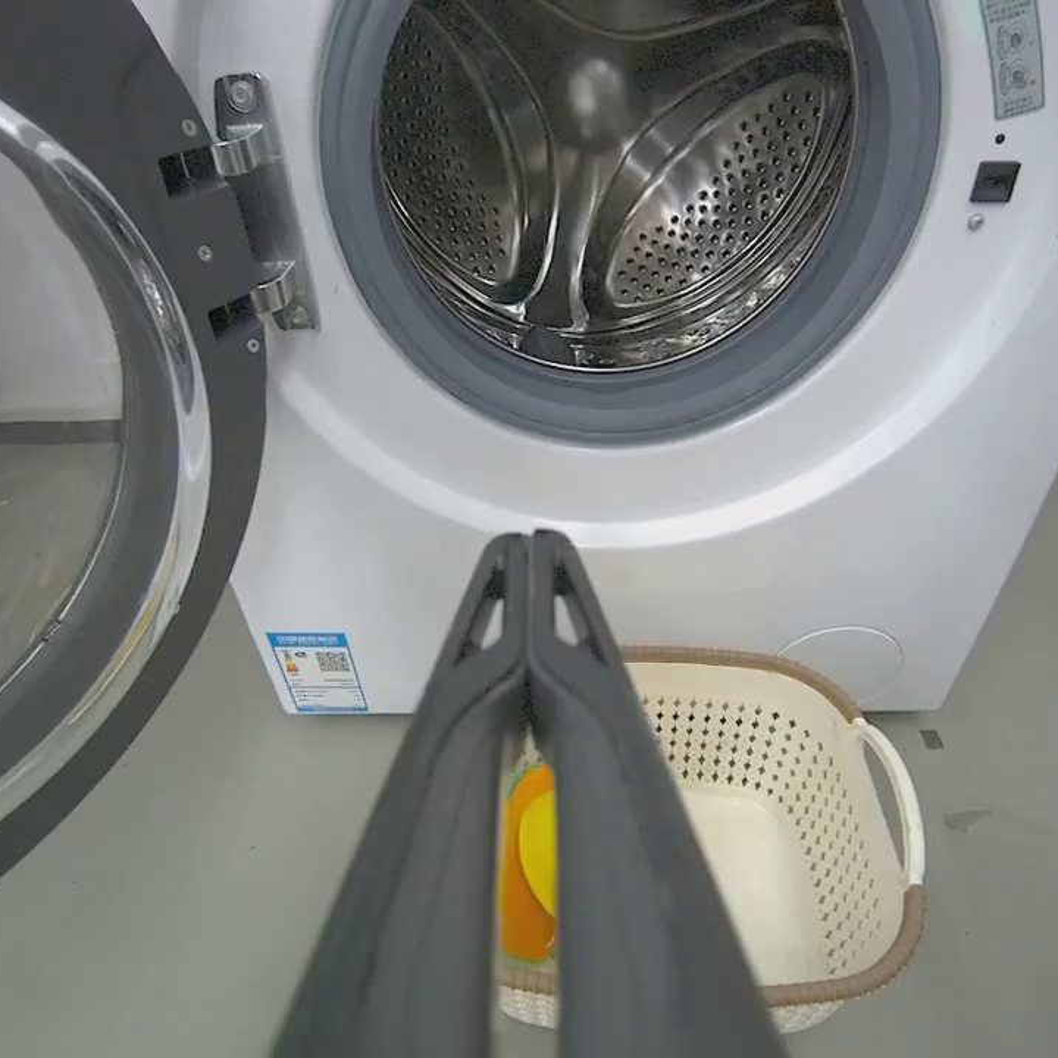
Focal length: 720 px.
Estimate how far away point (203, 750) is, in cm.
68.5
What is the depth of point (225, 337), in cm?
38.2
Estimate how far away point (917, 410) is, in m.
0.460
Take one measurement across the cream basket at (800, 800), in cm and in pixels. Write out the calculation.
Actual size ≈ 23.3 cm
Endpoints: (739, 653), (878, 988)
Size in the image = √((878 - 739)² + (988 - 653)²) = 363 px
